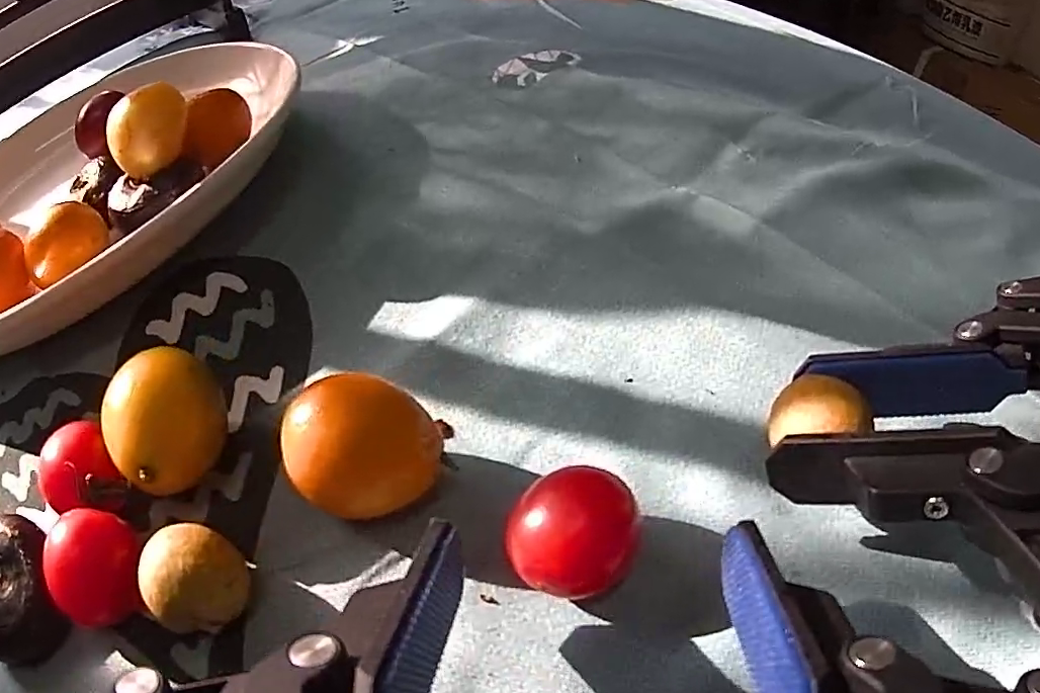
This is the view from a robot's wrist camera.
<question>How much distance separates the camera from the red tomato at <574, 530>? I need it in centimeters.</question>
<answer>12.6 cm</answer>
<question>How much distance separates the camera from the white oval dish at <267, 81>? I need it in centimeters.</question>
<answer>27.7 cm</answer>
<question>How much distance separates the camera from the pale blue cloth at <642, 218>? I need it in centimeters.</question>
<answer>23.1 cm</answer>
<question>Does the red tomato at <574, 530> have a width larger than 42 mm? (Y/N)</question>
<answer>N</answer>
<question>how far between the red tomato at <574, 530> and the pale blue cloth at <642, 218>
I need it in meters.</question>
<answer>0.141 m</answer>
